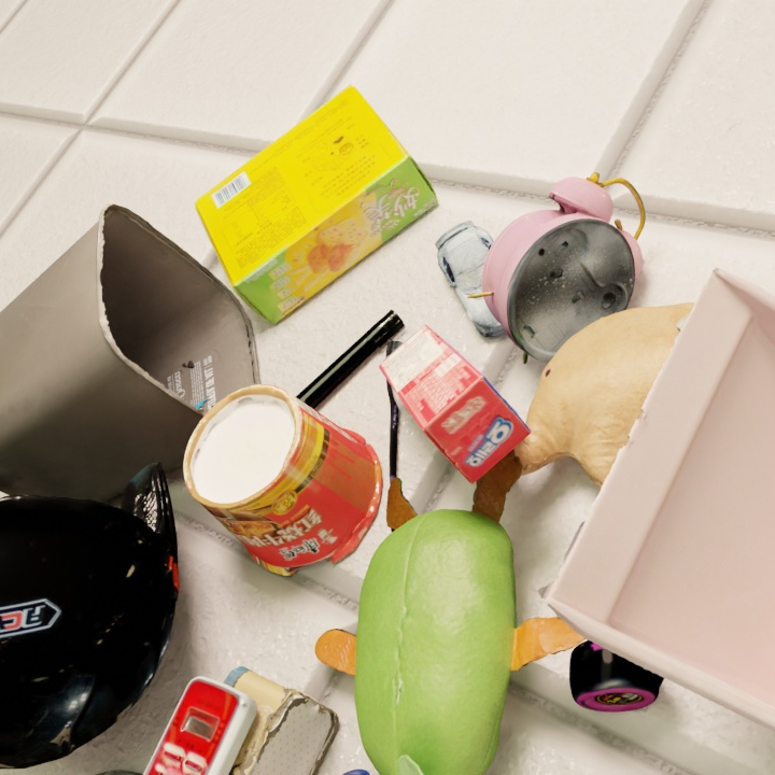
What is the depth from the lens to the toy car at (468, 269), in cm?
86.3
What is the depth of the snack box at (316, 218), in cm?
98.5
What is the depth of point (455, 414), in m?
0.711
